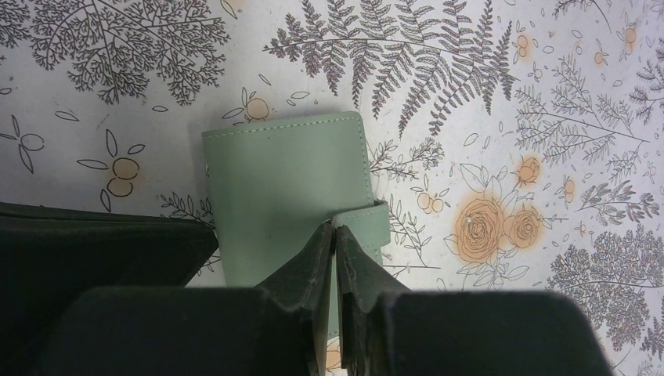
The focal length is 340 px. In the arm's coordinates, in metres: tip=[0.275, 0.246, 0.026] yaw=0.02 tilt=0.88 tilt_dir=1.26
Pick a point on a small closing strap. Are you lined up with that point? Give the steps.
Small closing strap: pixel (367, 221)
Where the gripper would land if lowered straight down: (316, 225)
Offset right in the picture ≈ 0.020 m
Offset up in the picture ≈ 0.004 m
Picture right, in the arm's axes = (cos(yaw), sin(yaw)) = (cos(0.02), sin(0.02)) = (1.000, 0.020)
Picture up, in the arm's axes = (-sin(yaw), cos(yaw)) = (-0.020, 1.000)
Move = offset right * picture right + offset up * picture up = 0.020 * (1.000, 0.020) + 0.004 * (-0.020, 1.000) = (0.020, 0.004) m
New position = tip + move = (0.275, 0.246) + (0.020, 0.004) = (0.295, 0.250) m
Length of the move = sqrt(0.020^2 + 0.004^2) = 0.02040 m
Lined up (within 0.02 m)? 0.02040 >= 0.02, so no
